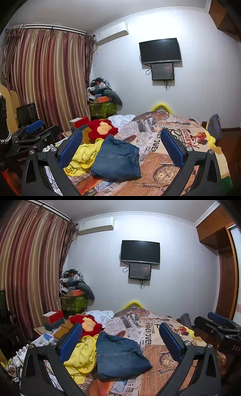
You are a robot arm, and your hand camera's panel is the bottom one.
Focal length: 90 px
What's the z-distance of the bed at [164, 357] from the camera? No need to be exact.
399 mm

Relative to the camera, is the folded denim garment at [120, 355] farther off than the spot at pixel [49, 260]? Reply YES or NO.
NO

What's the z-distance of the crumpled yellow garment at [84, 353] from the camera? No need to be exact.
384 mm

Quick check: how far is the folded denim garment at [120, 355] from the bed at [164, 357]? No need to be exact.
250 mm

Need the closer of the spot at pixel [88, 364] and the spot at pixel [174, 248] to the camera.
the spot at pixel [88, 364]

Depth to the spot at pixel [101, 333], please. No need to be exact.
547 mm

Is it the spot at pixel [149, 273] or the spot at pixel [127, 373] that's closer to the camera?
the spot at pixel [127, 373]

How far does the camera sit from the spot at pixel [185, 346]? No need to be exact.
77 mm

